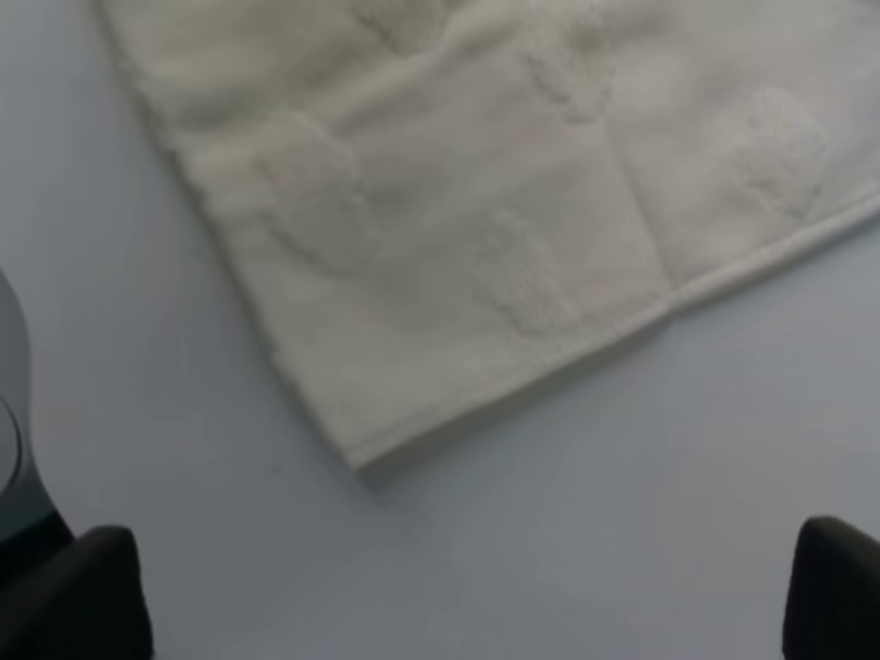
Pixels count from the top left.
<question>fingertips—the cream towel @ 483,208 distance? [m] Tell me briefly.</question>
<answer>0.154 meters.</answer>
